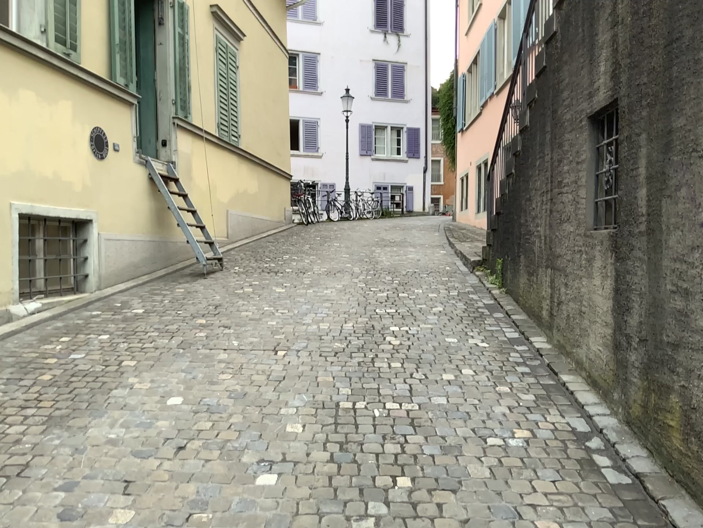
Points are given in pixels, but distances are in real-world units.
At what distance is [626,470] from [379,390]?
1.42 meters

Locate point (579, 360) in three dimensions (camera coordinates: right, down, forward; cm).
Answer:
(154, 63, 386)

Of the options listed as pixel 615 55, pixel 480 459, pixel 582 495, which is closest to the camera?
pixel 582 495

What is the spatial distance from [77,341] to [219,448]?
2108 mm

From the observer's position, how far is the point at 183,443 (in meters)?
2.88

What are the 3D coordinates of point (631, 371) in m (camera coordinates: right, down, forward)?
(1.49, 0.56, 3.04)

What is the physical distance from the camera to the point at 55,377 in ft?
12.1

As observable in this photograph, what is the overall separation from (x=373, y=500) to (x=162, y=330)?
2.83 meters

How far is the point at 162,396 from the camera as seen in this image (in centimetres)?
342

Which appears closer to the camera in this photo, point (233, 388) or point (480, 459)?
point (480, 459)

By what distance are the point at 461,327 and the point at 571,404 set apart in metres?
1.60

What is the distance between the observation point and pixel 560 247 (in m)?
4.25

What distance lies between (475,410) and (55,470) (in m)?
2.16

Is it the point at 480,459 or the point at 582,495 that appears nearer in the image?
the point at 582,495

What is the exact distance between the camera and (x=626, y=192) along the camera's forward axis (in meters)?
3.11

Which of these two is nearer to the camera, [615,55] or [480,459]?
[480,459]

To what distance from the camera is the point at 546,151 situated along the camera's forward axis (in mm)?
4676

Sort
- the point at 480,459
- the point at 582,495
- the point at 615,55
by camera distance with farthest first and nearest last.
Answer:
the point at 615,55
the point at 480,459
the point at 582,495

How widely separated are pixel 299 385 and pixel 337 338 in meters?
1.00

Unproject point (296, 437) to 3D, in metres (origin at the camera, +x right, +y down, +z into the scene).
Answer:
(-0.25, 0.88, 2.97)

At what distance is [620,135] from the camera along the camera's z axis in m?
3.19

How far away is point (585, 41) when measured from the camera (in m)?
3.78

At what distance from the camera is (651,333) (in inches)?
111
